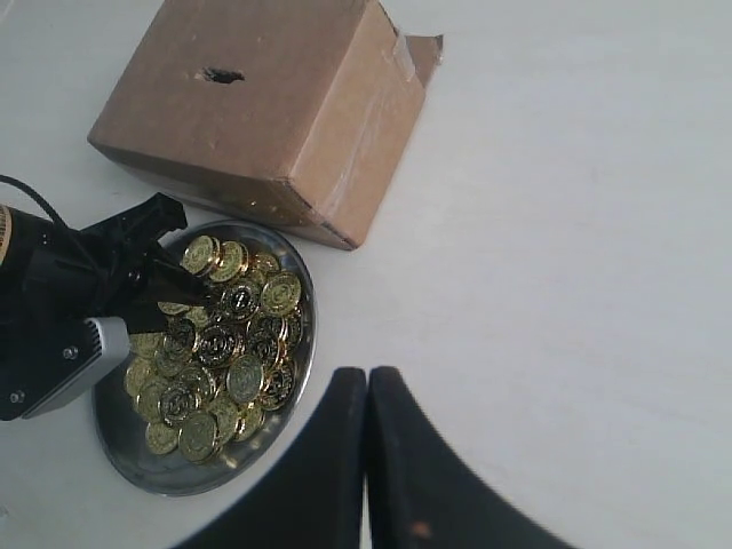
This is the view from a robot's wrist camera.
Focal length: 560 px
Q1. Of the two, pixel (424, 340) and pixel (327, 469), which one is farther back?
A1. Pixel (424, 340).

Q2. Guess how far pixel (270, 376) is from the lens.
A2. 38.8 cm.

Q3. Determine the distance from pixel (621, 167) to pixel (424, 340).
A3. 16.6 cm.

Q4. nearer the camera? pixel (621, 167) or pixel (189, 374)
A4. Pixel (621, 167).

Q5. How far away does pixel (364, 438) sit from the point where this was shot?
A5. 9.5 cm.

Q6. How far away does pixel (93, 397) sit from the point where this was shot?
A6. 45.7 cm.

